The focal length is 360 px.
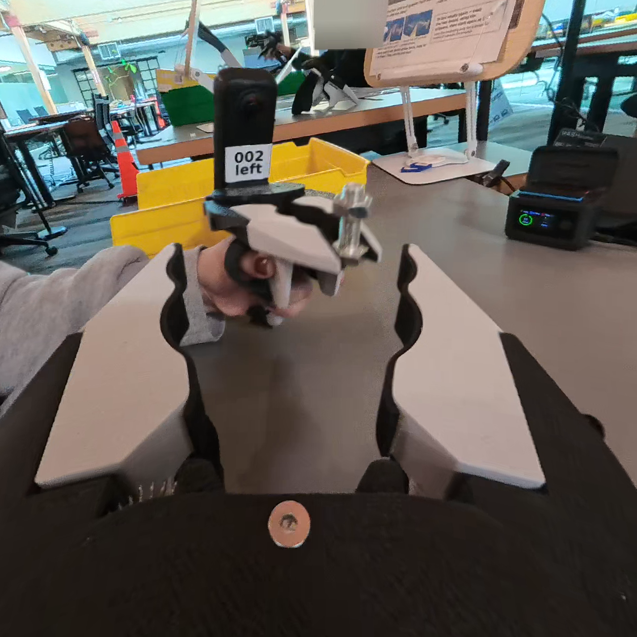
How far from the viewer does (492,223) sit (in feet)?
1.494

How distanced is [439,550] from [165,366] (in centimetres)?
6.0

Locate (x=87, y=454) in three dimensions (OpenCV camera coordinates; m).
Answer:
(-0.041, 0.023, 0.064)

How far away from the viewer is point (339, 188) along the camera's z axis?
1.283ft

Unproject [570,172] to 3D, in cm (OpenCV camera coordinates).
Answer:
(26.5, -16.0, 38.5)

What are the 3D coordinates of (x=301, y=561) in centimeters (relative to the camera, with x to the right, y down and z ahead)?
(-0.3, 3.0, 5.1)

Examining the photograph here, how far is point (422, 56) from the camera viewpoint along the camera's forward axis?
586 millimetres

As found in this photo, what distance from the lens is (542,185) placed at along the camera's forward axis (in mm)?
391

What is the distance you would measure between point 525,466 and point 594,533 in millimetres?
11

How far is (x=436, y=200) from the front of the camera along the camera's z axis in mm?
535

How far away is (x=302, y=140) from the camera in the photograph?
74.9cm

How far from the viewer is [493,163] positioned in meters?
0.642

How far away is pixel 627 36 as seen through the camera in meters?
1.767

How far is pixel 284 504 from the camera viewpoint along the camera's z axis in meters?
0.056

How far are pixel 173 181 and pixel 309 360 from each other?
1.267 ft

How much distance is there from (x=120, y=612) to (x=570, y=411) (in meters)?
0.080

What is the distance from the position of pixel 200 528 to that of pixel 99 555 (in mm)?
13

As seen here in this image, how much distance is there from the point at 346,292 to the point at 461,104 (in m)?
0.660
